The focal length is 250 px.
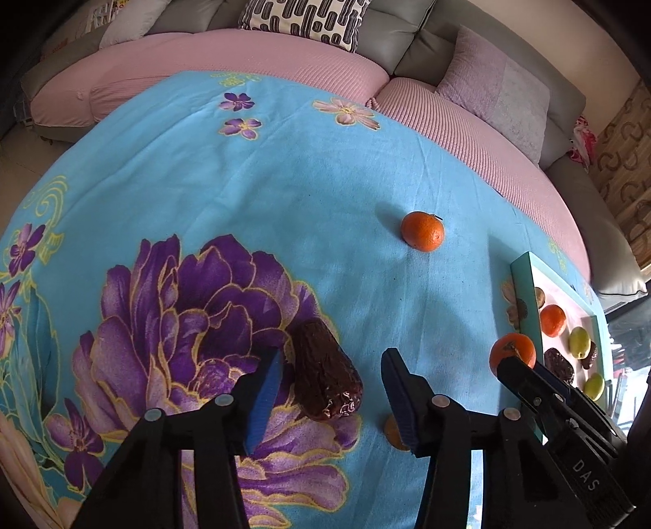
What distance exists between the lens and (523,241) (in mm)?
271

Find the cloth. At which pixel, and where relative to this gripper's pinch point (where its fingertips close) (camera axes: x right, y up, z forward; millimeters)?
(285, 183), offset (-35, 116, 50)

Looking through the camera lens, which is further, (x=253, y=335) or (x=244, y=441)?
(x=253, y=335)

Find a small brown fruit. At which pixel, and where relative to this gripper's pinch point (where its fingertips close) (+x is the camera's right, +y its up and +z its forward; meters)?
[390,431], offset (0.035, -0.048, -0.008)

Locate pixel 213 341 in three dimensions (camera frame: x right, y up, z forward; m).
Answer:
(-0.062, -0.029, 0.120)

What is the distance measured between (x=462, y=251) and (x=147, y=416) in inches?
10.16

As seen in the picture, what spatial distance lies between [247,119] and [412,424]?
0.900 ft

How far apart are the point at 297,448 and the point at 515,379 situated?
0.130 meters

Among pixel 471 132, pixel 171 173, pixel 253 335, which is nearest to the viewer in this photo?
pixel 253 335

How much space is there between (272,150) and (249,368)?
177 mm

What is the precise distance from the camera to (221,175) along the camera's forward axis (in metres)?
0.166

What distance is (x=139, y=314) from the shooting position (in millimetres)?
109

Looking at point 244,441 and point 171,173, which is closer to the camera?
point 244,441

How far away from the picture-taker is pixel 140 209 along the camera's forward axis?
5.18 inches

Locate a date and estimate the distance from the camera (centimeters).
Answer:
[325,374], 11.1 centimeters

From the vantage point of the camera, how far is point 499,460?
1.87 inches

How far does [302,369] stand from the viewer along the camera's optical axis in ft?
0.382

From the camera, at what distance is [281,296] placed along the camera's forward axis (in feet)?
0.470

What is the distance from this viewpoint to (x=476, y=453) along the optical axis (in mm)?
134

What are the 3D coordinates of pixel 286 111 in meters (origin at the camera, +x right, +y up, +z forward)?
(-0.048, 0.194, 0.223)
